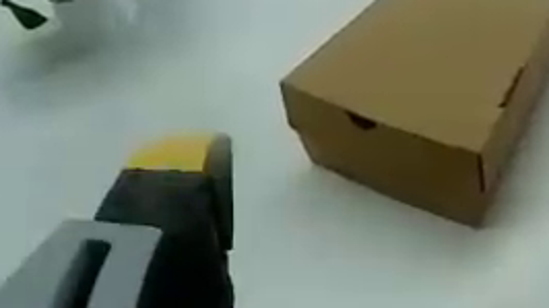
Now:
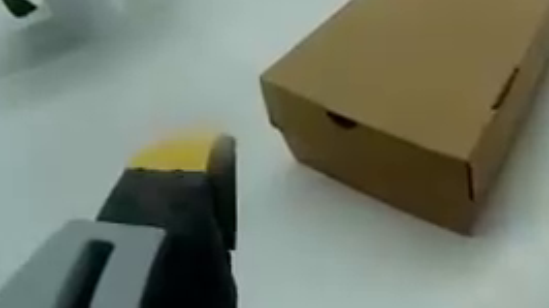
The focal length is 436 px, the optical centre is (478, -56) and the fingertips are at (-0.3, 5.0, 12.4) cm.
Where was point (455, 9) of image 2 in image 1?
[463, 17]
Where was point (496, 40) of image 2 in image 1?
[502, 44]
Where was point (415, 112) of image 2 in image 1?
[430, 111]
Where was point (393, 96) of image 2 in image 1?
[408, 96]
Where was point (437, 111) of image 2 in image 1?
[450, 109]
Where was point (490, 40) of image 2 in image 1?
[496, 44]
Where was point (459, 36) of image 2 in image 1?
[467, 41]
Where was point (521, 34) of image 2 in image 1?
[525, 38]
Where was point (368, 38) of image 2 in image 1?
[382, 44]
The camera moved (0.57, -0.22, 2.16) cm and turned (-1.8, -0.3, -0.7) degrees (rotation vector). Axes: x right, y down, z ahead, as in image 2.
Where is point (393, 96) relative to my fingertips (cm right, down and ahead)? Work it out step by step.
Same point in image 1: (408, 96)
Lens distortion: small
With the camera's turn undone = (408, 96) rotated by (1.8, 0.3, 0.7) degrees = (409, 80)
Parallax in x = 409 - 393 = 16 px
Pixels from centre = 409 - 478 = -69 px
Depth = (focal length * move right - pixels from centre * move ahead) / parallax = (436 * 0.57 - (-69) * 2.16) / 16 = (248.52 - (-149.04)) / 16 = 397.56 / 16 = 24.8 cm
Right of the camera: about -5.2 cm
Down from the camera: about 9.1 cm
Offset = (right, down, depth) - fingertips = (-5.2, 9.1, 24.8) - (-0.3, 5.0, 12.4) = (-4.9, 4.1, 12.4) cm
Between the fingers? no
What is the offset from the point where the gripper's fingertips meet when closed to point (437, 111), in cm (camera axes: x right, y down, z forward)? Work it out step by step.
Same point in image 1: (450, 109)
Lens distortion: small
With the camera's turn undone = (450, 109) rotated by (1.8, 0.3, 0.7) degrees = (451, 93)
Parallax in y = 93 - 111 = -18 px
Pixels from centre = 93 - (-56) = 149 px
Depth = (focal length * move down - pixels from centre * move ahead) / parallax = (436 * (-0.22) - 149 * 2.16) / (-18) = (-95.92 - 321.84) / (-18) = -417.76 / (-18) = 23.2 cm
Right of the camera: about -2.3 cm
Down from the camera: about 9.3 cm
Offset = (right, down, depth) - fingertips = (-2.3, 9.3, 23.2) - (-0.3, 5.0, 12.4) = (-2.0, 4.3, 10.8) cm
Between the fingers? no
